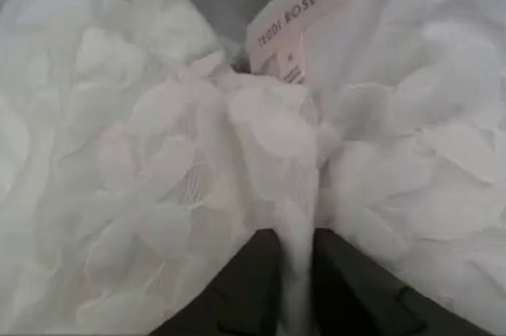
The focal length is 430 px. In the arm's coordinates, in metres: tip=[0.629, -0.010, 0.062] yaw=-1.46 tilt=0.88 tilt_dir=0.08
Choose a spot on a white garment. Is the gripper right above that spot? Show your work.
White garment: pixel (290, 208)
Where the gripper would land: (295, 248)
Gap right in the picture ≈ -0.001 m
Gap up in the picture ≈ 0.009 m
Picture right, in the arm's axes = (cos(yaw), sin(yaw)) = (cos(-1.46), sin(-1.46)) = (0.111, -0.994)
Picture up, in the arm's axes = (-sin(yaw), cos(yaw)) = (0.994, 0.111)
Move = gap right × picture right + gap up × picture up = -0.001 × (0.111, -0.994) + 0.009 × (0.994, 0.111) = (0.009, 0.002) m
Target = tip + move = (0.629, -0.010) + (0.009, 0.002) = (0.638, -0.008) m
Length of the move = √(0.009² + 0.002²) = 0.009 m
Lined up (within 0.02 m)? 0.009 < 0.02, so yes
